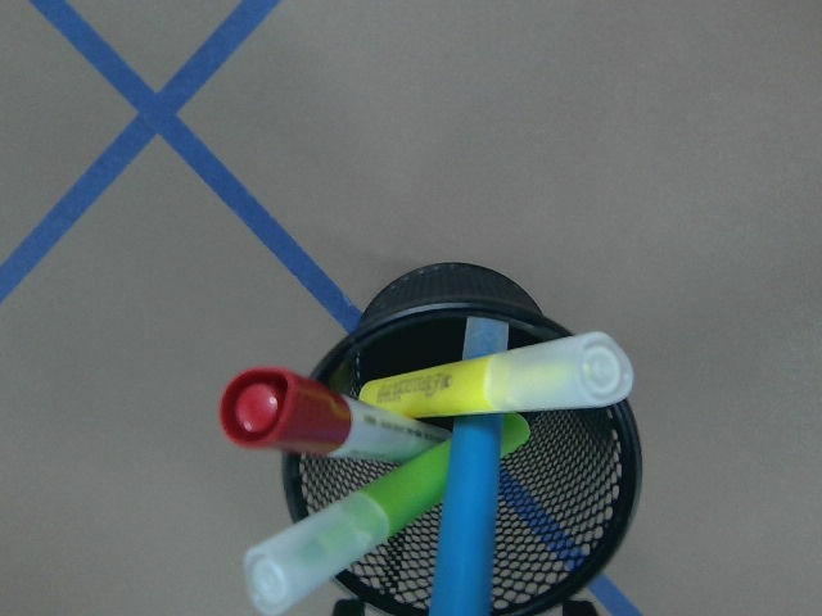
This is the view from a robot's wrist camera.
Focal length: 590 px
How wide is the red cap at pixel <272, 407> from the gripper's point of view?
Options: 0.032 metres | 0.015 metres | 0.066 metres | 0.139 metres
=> 0.015 metres
